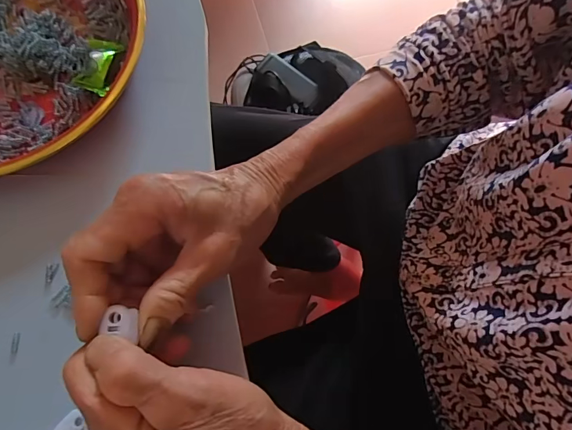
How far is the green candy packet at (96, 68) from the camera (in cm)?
28.8
